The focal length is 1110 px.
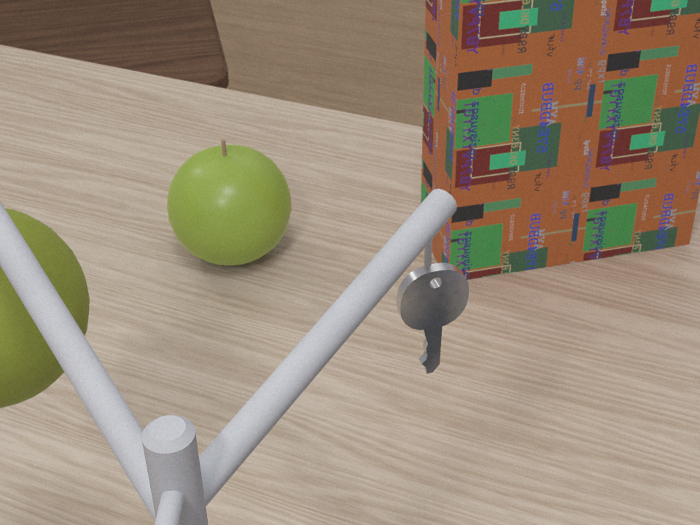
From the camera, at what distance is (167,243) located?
27.45 inches

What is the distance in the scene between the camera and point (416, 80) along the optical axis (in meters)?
2.377

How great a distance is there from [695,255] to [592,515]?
0.226 metres

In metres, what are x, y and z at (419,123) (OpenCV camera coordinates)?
(0.139, -0.278, 2.225)

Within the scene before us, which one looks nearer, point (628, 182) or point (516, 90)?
point (516, 90)

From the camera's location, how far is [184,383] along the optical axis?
1.943 feet

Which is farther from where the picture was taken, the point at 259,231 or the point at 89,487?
the point at 259,231

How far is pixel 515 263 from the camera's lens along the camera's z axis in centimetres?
66.2

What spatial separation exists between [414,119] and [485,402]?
1.701 m

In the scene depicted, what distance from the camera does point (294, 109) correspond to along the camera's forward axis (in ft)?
2.748

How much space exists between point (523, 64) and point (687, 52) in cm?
9.5

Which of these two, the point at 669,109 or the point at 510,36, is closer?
the point at 510,36

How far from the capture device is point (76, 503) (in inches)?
20.69

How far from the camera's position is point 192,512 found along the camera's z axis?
263 mm

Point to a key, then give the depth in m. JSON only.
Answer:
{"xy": [432, 305], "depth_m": 0.343}

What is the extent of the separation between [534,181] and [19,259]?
1.247 feet

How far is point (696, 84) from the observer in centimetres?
61.7

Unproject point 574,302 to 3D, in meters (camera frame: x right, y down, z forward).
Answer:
(0.130, 0.023, 0.642)
